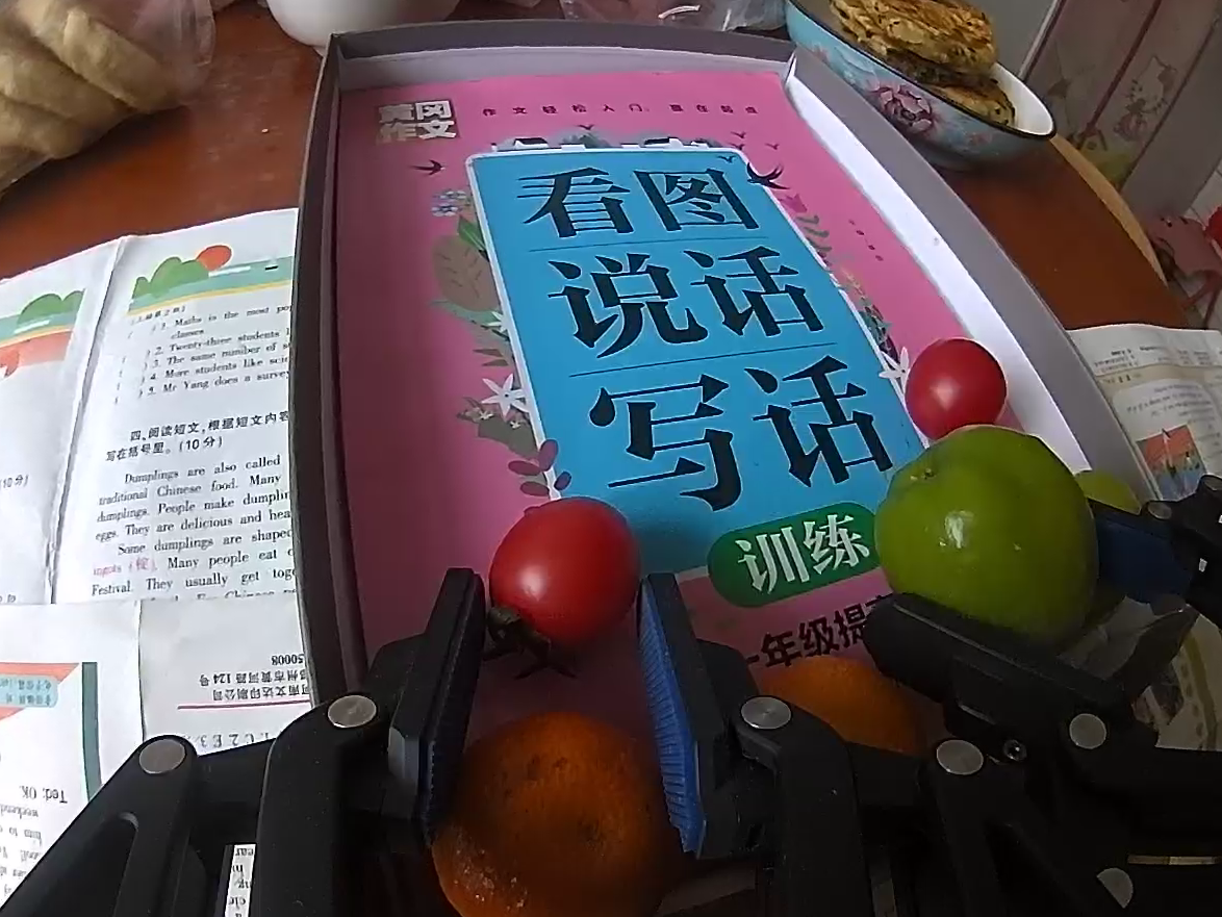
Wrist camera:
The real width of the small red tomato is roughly 0.027 m.
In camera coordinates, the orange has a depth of 0.079 m.
